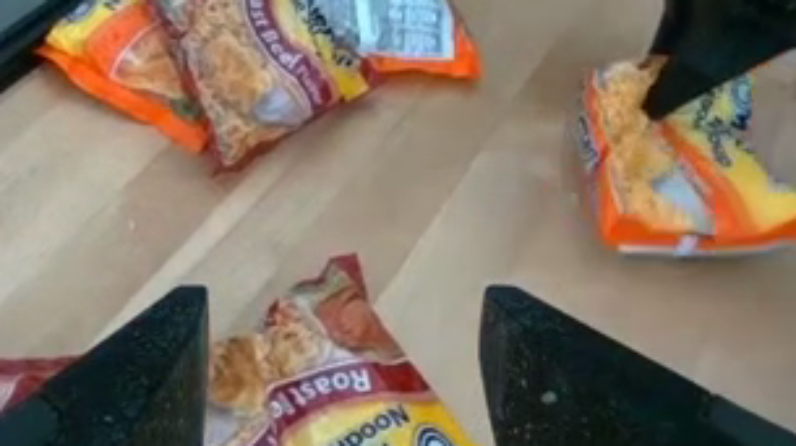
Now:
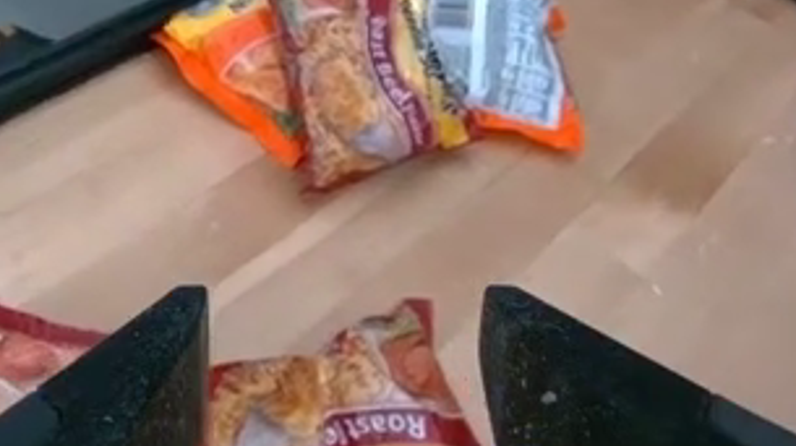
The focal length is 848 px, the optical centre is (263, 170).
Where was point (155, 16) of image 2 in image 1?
[36, 30]
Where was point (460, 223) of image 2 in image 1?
[375, 171]
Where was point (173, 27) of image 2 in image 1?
[54, 37]
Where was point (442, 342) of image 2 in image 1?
[376, 293]
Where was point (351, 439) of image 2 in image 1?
[297, 407]
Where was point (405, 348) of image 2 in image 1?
[339, 305]
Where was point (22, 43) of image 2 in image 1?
out of view
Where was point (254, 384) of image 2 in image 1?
hidden
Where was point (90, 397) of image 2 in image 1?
on the gripper
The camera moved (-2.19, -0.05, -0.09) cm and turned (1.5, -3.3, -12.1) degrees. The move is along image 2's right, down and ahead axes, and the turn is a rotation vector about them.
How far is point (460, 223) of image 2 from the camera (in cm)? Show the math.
Same point in image 1: (375, 171)
Lens distortion: small
Corrected for the turn = (375, 171) rotated by (-1.5, 3.3, 12.1) degrees = (420, 222)
Parallax in x = 420 - 460 = -40 px
Pixels from centre = 420 - 263 = 157 px
Depth = (focal length * move right - pixels from centre * move ahead) / parallax = (848 * (-2.19) - 157 * (-0.09)) / (-40) = (-1857.12 - (-14.13)) / (-40) = -1842.99 / (-40) = 46.1 cm
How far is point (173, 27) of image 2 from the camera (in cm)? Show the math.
Same point in image 1: (54, 37)
Lens distortion: small
Corrected for the turn = (54, 37) rotated by (-1.5, 3.3, 12.1) degrees = (135, 26)
Parallax in x = 135 - 173 = -38 px
Pixels from centre = 135 - 263 = -128 px
Depth = (focal length * move right - pixels from centre * move ahead) / parallax = (848 * (-2.19) - (-128) * (-0.09)) / (-38) = (-1857.12 - 11.52) / (-38) = -1868.64 / (-38) = 49.2 cm
